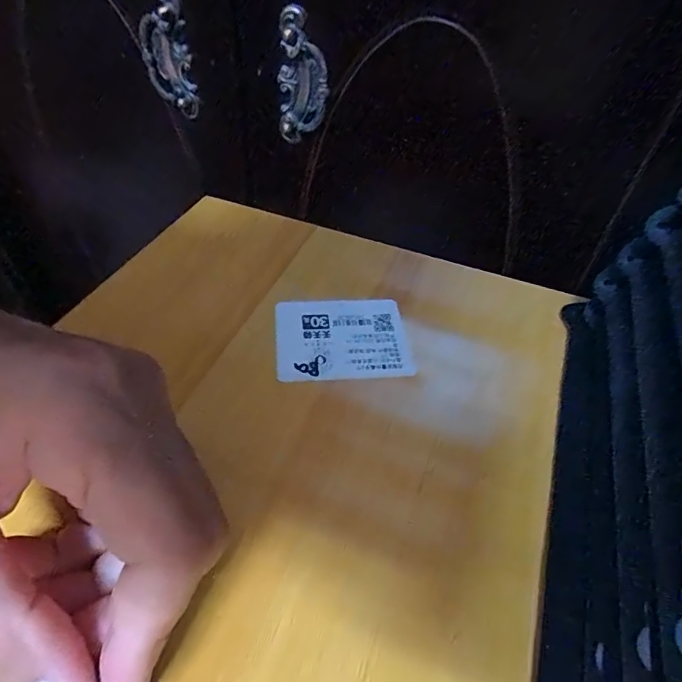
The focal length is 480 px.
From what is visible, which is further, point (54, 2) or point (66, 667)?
point (54, 2)

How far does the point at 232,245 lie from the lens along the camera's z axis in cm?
26.4

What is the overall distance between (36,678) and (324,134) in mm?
357

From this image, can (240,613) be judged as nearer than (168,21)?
Yes

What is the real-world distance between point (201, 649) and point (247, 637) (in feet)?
0.041

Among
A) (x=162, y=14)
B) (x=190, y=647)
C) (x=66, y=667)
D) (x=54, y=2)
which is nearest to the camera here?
(x=66, y=667)

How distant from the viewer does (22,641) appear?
0.104m

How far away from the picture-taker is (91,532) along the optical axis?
13.7cm

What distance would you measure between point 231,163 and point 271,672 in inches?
15.73

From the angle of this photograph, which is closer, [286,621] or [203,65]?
[286,621]

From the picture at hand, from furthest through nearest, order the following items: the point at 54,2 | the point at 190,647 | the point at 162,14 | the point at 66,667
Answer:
the point at 54,2, the point at 162,14, the point at 190,647, the point at 66,667

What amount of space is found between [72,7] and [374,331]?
1.304ft

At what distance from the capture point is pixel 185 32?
0.365m

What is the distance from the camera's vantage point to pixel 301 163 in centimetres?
40.4

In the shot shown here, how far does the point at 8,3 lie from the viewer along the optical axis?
0.406 meters

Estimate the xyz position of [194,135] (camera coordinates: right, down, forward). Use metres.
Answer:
(-0.130, -0.183, 0.428)

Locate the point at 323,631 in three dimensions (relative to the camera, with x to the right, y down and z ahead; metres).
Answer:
(-0.005, 0.083, 0.136)

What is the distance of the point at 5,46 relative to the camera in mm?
435

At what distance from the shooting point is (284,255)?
0.850 feet

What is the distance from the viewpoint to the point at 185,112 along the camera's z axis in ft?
1.350

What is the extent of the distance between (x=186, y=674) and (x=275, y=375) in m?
0.104

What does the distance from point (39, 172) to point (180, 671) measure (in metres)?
0.537

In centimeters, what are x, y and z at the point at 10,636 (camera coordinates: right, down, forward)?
(-7.1, 6.3, 10.3)
